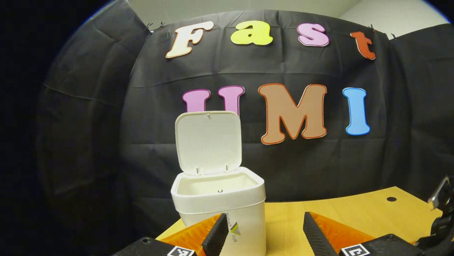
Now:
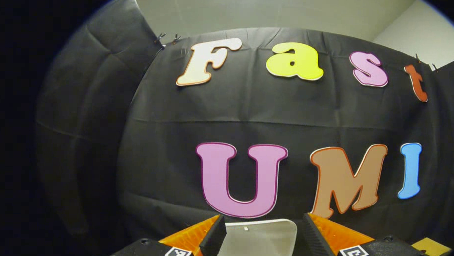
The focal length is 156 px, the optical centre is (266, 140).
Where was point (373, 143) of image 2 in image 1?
[311, 83]
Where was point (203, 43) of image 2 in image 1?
[184, 27]
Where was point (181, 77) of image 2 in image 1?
[169, 52]
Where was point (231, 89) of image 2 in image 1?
[206, 56]
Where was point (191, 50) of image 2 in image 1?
[175, 33]
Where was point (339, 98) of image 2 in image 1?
[284, 55]
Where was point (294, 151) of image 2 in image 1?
[250, 89]
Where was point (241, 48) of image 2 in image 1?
[213, 28]
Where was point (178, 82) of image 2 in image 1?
[167, 56]
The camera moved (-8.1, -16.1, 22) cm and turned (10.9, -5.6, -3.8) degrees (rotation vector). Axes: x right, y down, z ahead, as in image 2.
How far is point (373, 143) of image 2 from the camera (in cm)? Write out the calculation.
Match in image 1: (311, 83)
Lens distortion: too large to triangulate
Depth ≈ 45.5 cm
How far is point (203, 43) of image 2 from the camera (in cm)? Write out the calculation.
Match in image 1: (184, 27)
Lens distortion: too large to triangulate
Depth ≈ 59.7 cm
